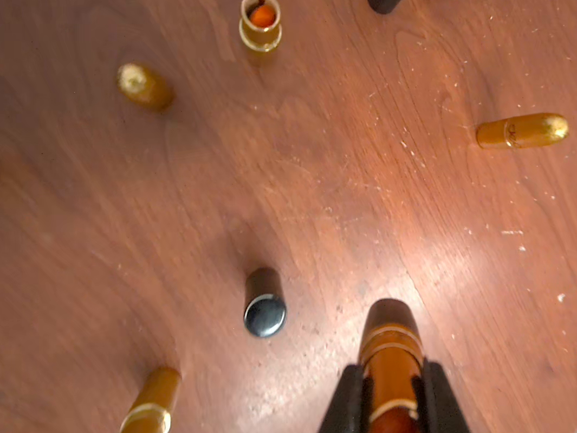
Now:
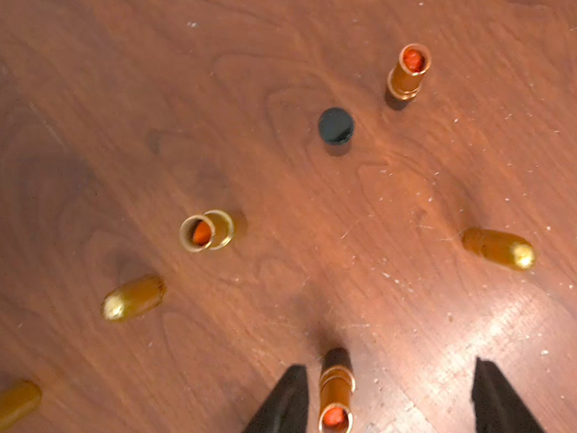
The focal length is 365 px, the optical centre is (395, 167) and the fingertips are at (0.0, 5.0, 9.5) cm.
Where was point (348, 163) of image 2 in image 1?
[388, 23]
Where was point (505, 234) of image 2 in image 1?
[536, 114]
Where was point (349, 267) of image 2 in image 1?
[370, 126]
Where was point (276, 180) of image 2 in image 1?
[314, 17]
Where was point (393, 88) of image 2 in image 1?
out of view
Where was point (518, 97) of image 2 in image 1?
[545, 16]
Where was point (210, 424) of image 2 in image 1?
[202, 251]
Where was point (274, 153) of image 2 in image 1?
out of view
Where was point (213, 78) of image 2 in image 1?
out of view
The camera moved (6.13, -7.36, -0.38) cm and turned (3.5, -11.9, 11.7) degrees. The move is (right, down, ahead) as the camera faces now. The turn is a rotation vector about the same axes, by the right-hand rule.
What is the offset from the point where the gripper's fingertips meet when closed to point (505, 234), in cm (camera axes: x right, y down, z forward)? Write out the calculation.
In image 1: (536, 114)
Lens distortion: small
With the camera's turn undone = (536, 114) rotated by (-3.5, 11.9, -11.7) degrees = (616, 94)
Disparity in y = 94 - 234 = -140 px
Pixels from centre = 94 - 167 = -73 px
Depth = (focal length * move down - pixels from centre * move ahead) / disparity = (365 * (-7.36) - (-73) * (-0.38)) / (-140) = (-2686.4 - 27.74) / (-140) = -2714.14 / (-140) = 19.4 cm
Right of the camera ≈ 5.9 cm
Down from the camera ≈ 3.3 cm
From the fingertips = (right, down, depth) - fingertips = (5.9, 3.3, 19.4) - (0.0, 5.0, 9.5) = (5.9, -1.7, 9.9) cm
Between the fingers? no
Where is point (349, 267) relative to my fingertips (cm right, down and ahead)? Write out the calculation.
In image 1: (370, 126)
Lens distortion: small, but non-square pixels can throw off triangulation
Estimated depth ≈ 24.3 cm
Right of the camera ≈ -3.1 cm
Down from the camera ≈ 6.2 cm
From the fingertips = (right, down, depth) - fingertips = (-3.1, 6.2, 24.3) - (0.0, 5.0, 9.5) = (-3.1, 1.2, 14.8) cm
Between the fingers? no
